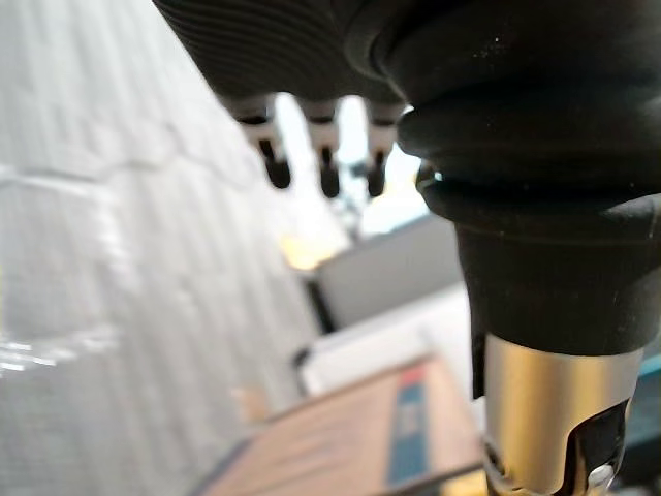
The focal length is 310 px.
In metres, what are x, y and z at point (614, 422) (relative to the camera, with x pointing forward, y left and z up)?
(0.070, -0.061, -0.037)

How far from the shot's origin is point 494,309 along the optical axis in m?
0.07

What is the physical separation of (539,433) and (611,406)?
0.02 m

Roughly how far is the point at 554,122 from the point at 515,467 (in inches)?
3.37

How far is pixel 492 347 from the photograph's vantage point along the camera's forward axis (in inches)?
3.03

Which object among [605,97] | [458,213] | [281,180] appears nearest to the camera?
[605,97]

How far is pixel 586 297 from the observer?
6.1cm

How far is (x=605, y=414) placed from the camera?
69 mm

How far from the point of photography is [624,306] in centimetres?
6.0

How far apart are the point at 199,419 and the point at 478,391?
943mm

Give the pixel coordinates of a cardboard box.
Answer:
(341,443)

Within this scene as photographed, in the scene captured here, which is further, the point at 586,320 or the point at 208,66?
the point at 208,66

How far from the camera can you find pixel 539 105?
46 mm

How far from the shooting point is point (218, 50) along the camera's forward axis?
0.257 ft

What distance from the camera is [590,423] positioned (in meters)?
0.07

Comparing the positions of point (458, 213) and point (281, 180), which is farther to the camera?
point (281, 180)

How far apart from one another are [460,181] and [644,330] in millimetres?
48

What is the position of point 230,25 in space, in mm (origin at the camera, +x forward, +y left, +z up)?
(73, 25, 54)
